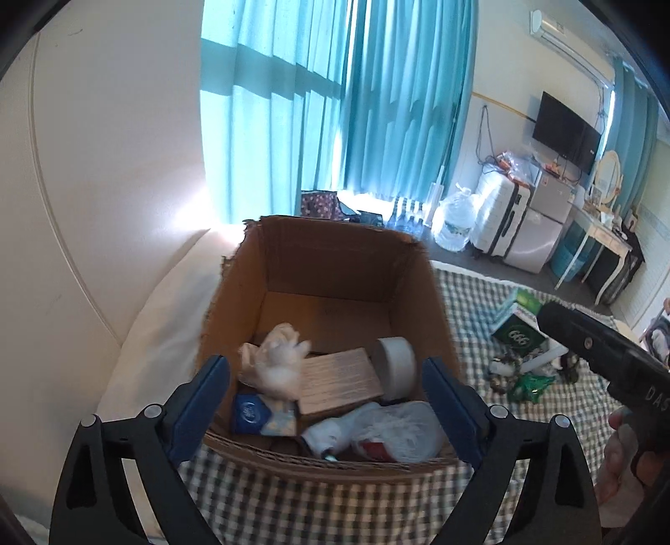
* **point (200, 453) range from camera:** 0.23 m.
* **distance from point (455, 167) to point (514, 129):** 0.62 m.
* **point (253, 198) depth (from camera):** 0.86 m.
* **spatial distance point (251, 126) to point (253, 198):** 0.26 m.
* **camera depth of point (455, 167):** 1.62 m.
* **measured depth of point (311, 165):** 1.51 m.
